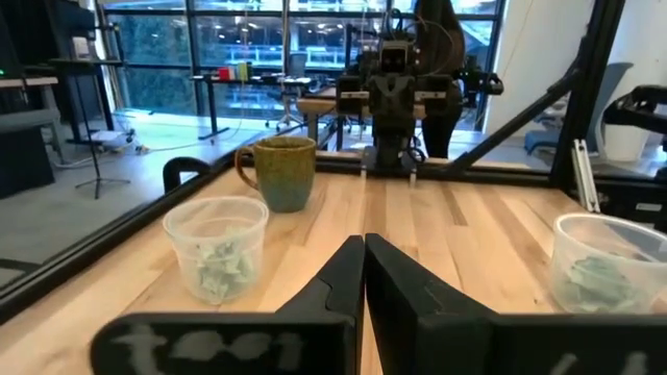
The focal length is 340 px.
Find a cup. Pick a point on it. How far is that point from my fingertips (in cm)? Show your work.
Where the fingertips would meet: at (367, 250), depth ≈ 11.0 cm
Cup: at (283, 154), depth ≈ 52.8 cm
Ahead = object depth - fingertip depth = 52.8 - 11.0 = 41.8 cm
Right of the fingertips ≈ -9.1 cm
Down from the fingertips ≈ -7.6 cm
Total distance = √(ahead² + right² + down²) = √(41.8² + (-9.1)² + (-7.6)²) = 43.4 cm
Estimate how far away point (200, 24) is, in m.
4.345
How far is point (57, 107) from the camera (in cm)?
337.1
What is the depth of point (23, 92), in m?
2.915
